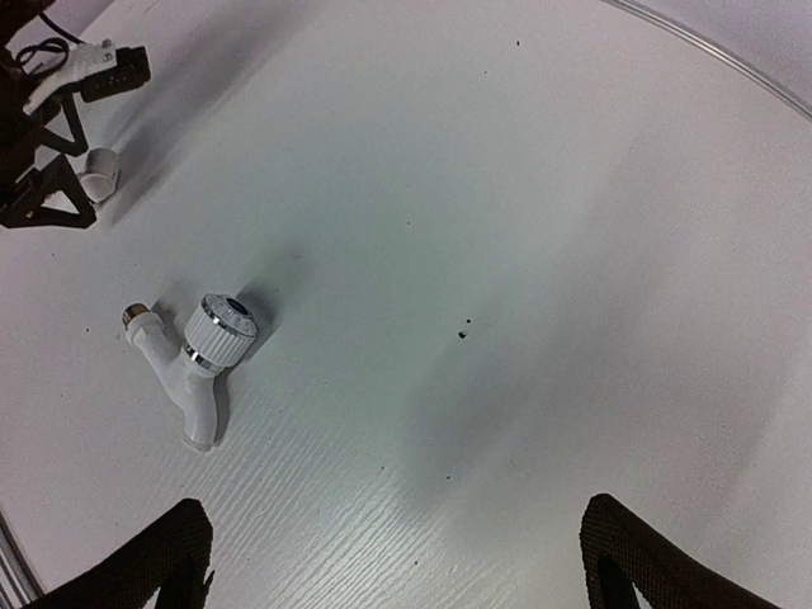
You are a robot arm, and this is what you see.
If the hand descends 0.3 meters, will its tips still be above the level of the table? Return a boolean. false
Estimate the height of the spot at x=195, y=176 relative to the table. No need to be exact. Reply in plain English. It's 0.00 meters up.
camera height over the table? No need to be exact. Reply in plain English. The camera is at 0.23 meters.
